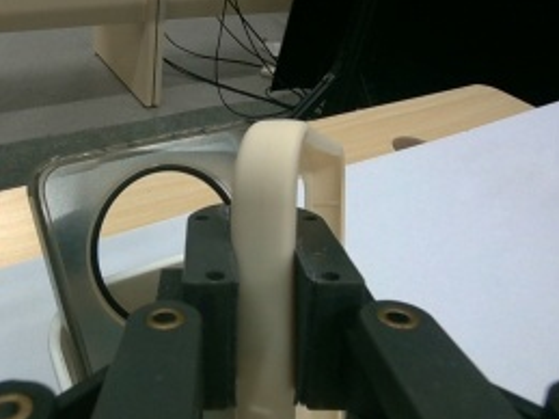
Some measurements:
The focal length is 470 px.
more remote of the point at 396,76 and the point at 18,65 ... the point at 18,65
depth to the point at 93,52 ... 2.00 m
the point at 121,165 depth estimate ... 0.14 m
foreground pick, the point at 260,26 vs the point at 475,193 ... the point at 475,193
the point at 121,165 → the point at 396,76 length ... 1.41 m
